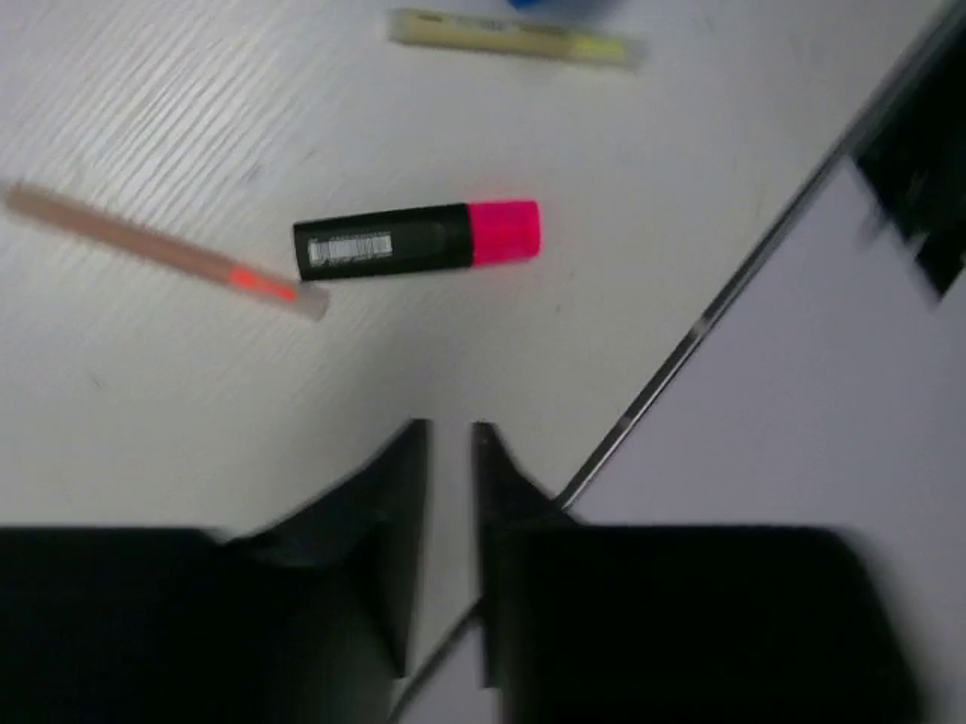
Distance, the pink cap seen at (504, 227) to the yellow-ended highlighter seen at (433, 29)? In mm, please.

84 mm

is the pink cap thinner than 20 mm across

no

